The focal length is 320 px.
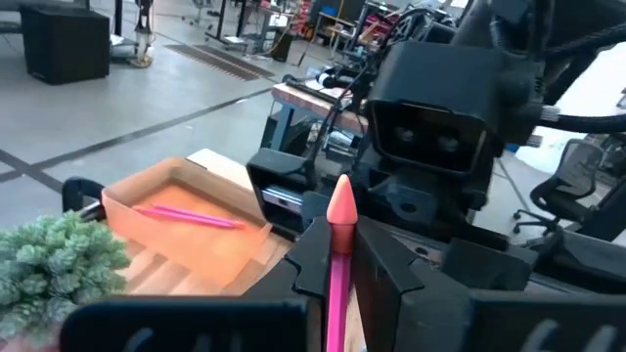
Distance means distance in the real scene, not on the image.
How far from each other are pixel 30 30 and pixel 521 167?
238.28 inches

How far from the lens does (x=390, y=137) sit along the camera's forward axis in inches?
5.84

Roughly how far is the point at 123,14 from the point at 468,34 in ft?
19.302

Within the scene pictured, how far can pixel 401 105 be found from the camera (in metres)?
0.130

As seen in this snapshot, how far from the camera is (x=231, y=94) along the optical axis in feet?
13.407

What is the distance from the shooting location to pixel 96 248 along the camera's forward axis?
348 mm

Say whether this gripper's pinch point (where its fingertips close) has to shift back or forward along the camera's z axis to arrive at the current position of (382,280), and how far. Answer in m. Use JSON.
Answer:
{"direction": "back", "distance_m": 0.035}

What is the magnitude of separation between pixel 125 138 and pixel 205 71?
96.75 inches

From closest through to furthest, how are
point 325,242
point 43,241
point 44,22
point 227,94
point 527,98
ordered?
point 325,242 < point 527,98 < point 43,241 < point 44,22 < point 227,94

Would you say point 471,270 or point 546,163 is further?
point 546,163

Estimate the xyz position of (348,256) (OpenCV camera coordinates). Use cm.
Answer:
(1.1, 2.6, 10.4)

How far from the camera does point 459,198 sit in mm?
153

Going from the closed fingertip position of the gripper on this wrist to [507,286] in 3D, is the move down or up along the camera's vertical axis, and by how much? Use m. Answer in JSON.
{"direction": "down", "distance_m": 0.025}

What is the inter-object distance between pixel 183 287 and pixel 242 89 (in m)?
4.207

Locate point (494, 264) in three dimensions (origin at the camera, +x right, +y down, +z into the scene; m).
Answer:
(0.074, 0.035, 0.129)

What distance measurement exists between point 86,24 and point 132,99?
708 mm

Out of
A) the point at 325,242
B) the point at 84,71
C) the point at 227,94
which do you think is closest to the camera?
the point at 325,242

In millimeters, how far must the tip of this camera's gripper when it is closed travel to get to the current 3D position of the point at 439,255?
67

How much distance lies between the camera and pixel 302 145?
2500 millimetres

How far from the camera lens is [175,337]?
36mm

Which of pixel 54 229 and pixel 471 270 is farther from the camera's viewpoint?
pixel 54 229

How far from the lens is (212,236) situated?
59.2cm

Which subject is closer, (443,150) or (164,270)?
(443,150)

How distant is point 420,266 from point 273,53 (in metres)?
6.529

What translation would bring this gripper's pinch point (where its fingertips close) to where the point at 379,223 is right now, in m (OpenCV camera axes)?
(0.024, 0.004, 0.058)

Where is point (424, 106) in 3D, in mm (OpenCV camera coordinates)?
(43, -29, 126)

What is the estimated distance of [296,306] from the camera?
0.036 m
